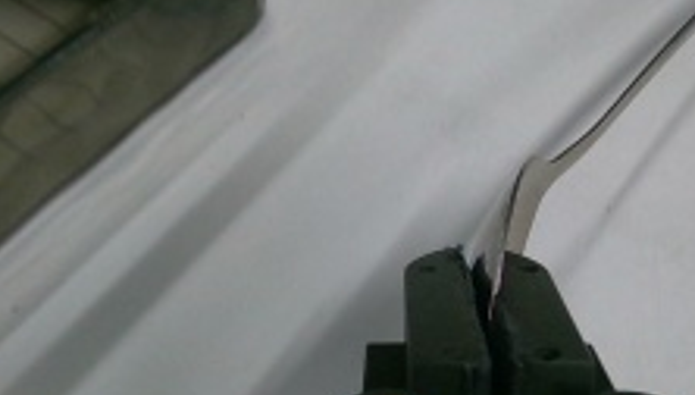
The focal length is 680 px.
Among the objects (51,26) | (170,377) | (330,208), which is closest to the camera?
(170,377)

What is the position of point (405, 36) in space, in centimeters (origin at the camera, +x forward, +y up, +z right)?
(18.3, 4.2, 1.6)

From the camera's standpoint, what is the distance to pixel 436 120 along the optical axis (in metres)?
0.168

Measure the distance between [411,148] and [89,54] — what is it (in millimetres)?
71

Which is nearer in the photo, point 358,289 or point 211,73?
point 358,289

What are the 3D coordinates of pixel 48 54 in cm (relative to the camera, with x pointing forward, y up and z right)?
(12.8, 2.5, -5.2)

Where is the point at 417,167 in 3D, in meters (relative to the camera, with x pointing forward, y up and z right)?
(0.160, 0.007, 0.017)

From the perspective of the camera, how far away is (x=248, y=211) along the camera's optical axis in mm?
151

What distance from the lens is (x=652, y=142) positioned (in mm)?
169

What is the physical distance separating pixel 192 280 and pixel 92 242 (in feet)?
0.074

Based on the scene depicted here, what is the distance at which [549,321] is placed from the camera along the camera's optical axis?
0.083 m

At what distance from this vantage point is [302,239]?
5.82 inches

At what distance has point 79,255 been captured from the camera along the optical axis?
143 millimetres

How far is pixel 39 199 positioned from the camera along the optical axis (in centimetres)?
14.5

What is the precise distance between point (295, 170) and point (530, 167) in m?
0.055

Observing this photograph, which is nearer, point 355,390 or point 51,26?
point 355,390

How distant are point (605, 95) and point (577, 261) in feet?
0.173

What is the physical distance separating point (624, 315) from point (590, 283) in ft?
0.033

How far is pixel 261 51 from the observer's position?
0.177 meters

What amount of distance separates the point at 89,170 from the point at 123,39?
0.101ft

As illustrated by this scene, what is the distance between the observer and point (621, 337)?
13.9 cm

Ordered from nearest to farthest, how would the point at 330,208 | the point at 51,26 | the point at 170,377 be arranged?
the point at 170,377, the point at 330,208, the point at 51,26
